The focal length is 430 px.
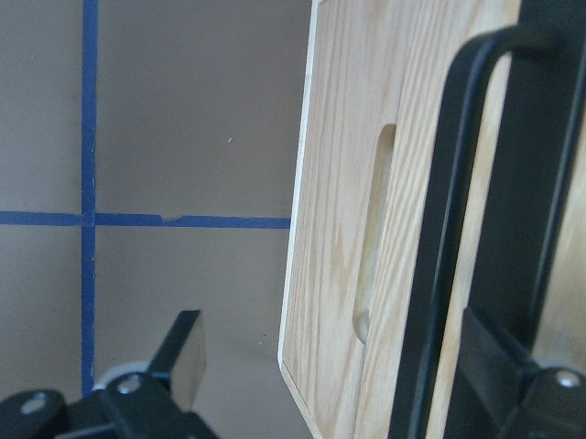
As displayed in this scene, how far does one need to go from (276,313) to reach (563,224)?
31.1 cm

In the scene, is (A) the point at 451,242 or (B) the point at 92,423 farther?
(A) the point at 451,242

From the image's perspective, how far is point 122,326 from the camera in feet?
1.184

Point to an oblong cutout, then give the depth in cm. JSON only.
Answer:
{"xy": [375, 238], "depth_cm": 24.1}

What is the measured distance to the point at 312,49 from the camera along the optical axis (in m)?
0.348

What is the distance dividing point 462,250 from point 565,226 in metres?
0.039

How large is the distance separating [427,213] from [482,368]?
0.050 metres

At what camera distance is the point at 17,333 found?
33.7cm

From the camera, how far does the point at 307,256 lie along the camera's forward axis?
342 millimetres

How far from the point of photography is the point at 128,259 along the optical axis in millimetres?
350

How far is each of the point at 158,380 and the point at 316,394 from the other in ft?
0.751

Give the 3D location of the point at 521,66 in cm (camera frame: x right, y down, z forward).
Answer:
(6.9, -4.7, 13.3)

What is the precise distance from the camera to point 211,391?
39.9 cm

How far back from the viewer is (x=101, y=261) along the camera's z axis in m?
0.344

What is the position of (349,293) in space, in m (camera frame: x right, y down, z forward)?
(0.030, 0.047, 0.266)

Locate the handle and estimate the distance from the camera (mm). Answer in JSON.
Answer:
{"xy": [449, 230], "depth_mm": 128}

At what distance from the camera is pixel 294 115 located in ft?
1.207

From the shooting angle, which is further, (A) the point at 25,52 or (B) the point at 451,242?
(A) the point at 25,52

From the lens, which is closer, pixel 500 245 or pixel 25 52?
pixel 500 245
